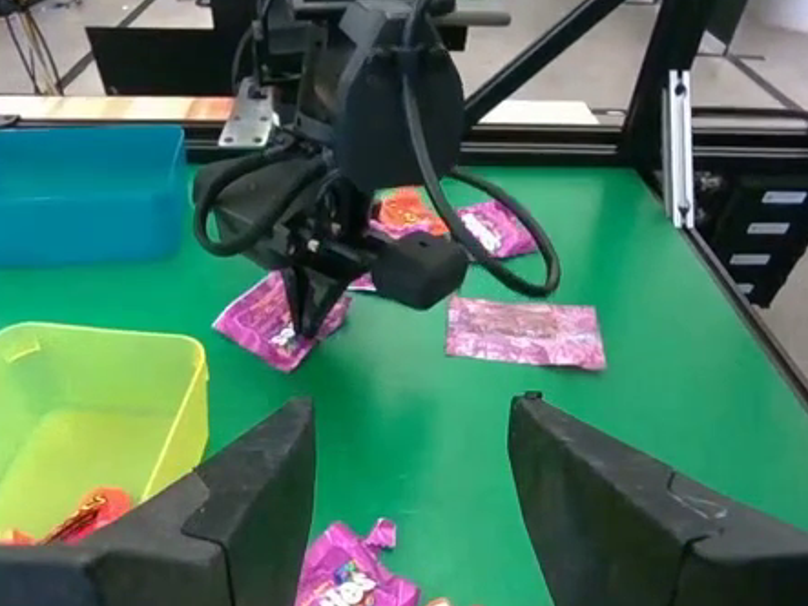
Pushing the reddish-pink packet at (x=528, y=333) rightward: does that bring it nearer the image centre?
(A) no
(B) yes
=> A
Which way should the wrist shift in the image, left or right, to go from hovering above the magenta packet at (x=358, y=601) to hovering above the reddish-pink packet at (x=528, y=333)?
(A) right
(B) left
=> A
